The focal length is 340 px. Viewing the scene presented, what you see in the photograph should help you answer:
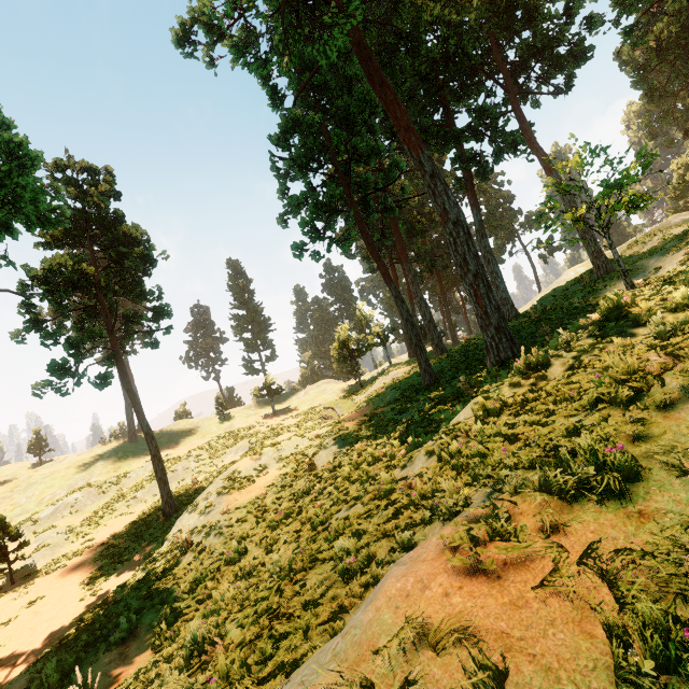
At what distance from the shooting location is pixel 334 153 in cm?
2100

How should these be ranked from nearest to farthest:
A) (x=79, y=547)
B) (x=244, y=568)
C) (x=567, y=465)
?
1. (x=567, y=465)
2. (x=244, y=568)
3. (x=79, y=547)

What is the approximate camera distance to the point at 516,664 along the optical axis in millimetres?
1540

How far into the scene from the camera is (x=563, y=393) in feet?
19.2

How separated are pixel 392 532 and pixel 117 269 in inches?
1054

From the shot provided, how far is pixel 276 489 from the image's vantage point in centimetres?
1452

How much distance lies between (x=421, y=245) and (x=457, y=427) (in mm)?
44665

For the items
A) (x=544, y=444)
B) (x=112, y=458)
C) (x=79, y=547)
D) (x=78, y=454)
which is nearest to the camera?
(x=544, y=444)

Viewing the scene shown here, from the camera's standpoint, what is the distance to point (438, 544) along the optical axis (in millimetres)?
2646

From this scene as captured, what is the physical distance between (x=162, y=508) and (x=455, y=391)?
20.6m

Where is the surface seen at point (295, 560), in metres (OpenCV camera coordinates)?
(-0.84, 3.70, 5.90)

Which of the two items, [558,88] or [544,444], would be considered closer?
[544,444]

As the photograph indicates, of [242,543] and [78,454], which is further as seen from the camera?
[78,454]

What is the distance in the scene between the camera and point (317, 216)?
19.0 meters

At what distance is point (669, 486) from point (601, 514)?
17.7 inches

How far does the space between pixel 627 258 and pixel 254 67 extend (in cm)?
2515

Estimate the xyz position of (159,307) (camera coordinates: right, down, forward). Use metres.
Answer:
(-13.48, -2.71, 25.16)

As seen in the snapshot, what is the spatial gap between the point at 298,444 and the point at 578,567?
60.6ft

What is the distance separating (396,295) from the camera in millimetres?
18828

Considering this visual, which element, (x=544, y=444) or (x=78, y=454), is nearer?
(x=544, y=444)

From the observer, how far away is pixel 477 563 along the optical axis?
214cm

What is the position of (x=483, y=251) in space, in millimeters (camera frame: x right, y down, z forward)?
(10800, -7214, 26688)

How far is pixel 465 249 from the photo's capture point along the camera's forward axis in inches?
596
